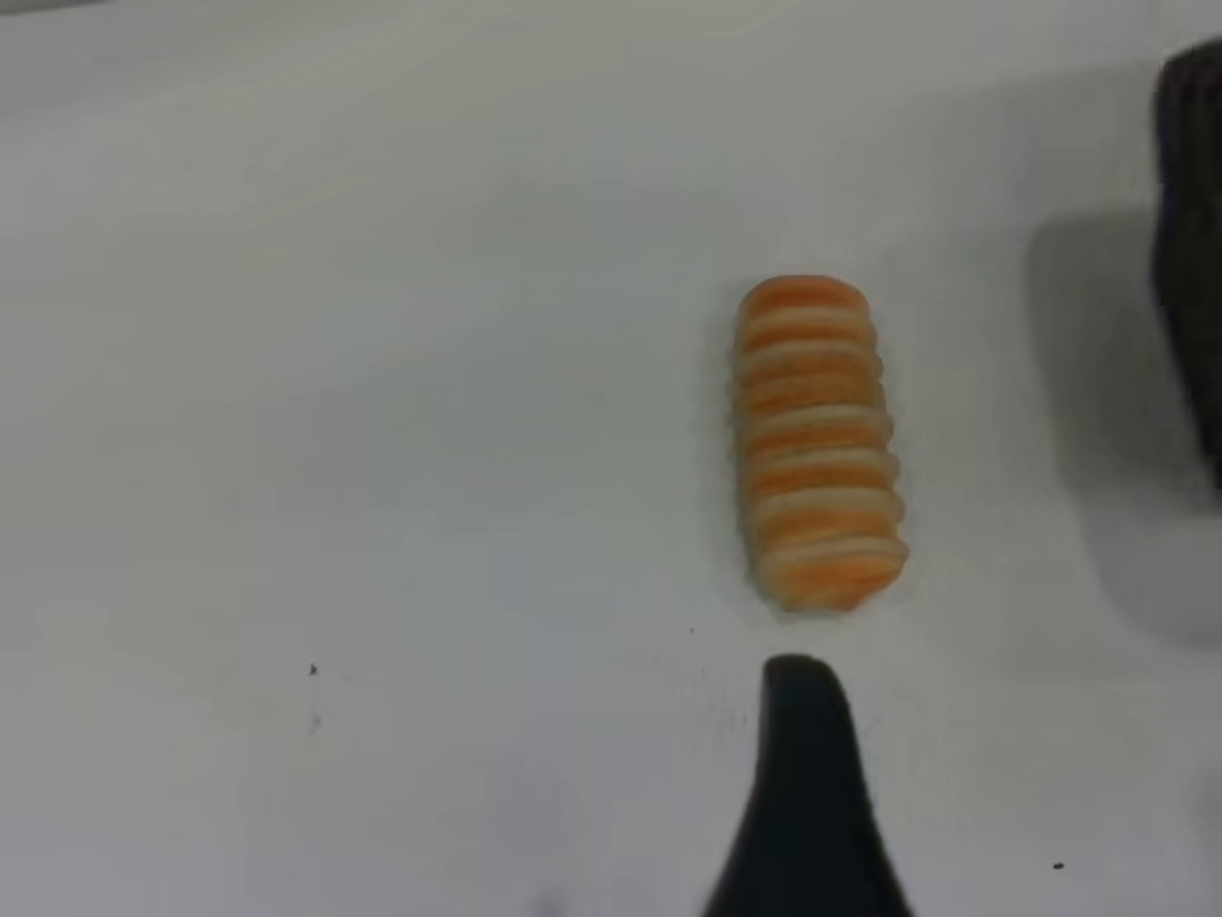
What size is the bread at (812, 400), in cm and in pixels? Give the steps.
Actual size ~ 14.5 cm
Edge pixels: (802, 277), (831, 608)
Size in pixels = sqrt((831 - 802)**2 + (608 - 277)**2) = 332 px
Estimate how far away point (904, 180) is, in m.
0.567
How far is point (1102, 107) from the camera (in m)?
0.583
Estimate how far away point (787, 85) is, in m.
0.589
